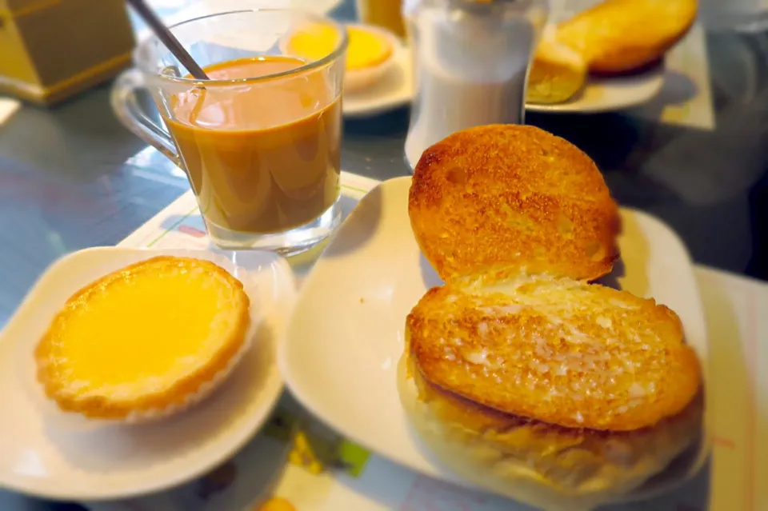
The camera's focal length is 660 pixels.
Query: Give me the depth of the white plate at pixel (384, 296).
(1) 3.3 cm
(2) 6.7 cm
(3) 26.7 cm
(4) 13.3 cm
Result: 3
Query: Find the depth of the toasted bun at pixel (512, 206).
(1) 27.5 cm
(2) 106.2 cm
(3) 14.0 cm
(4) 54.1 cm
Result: 1
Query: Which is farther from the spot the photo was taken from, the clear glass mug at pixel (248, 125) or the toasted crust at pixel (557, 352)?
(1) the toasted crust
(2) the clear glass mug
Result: 2
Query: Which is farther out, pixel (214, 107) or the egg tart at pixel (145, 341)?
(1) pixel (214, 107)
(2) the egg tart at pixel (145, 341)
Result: 1
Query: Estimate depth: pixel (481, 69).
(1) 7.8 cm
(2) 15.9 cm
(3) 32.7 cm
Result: 3
